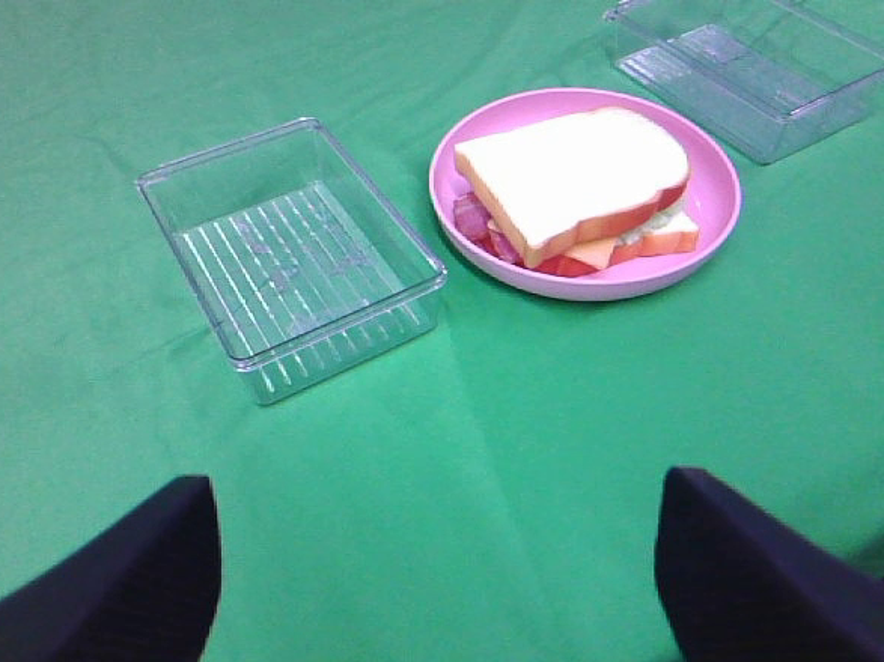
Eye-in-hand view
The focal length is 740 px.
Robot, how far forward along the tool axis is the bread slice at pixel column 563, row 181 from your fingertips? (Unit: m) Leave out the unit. 0.392
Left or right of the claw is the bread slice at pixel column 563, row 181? right
